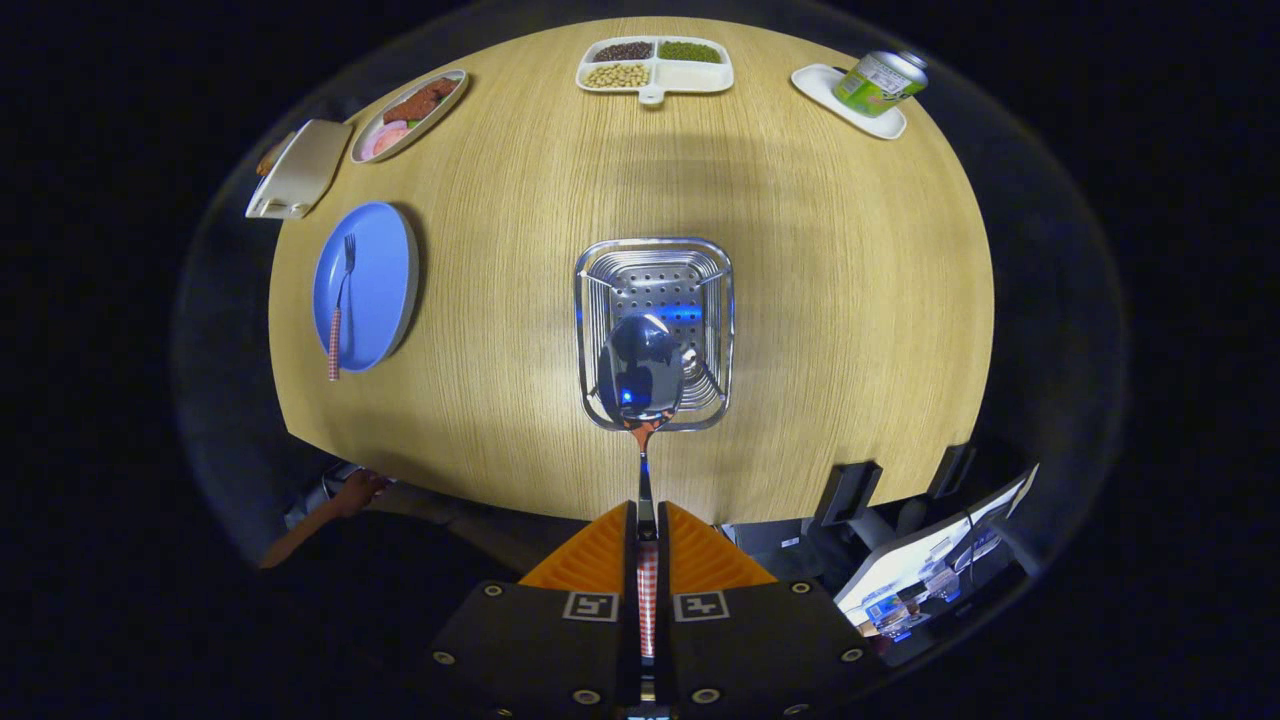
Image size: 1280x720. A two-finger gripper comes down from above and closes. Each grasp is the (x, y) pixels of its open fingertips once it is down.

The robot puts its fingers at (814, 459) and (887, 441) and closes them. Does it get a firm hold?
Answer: No

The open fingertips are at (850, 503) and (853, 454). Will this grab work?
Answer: No

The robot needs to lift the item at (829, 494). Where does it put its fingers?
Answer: [[812, 504], [874, 493]]

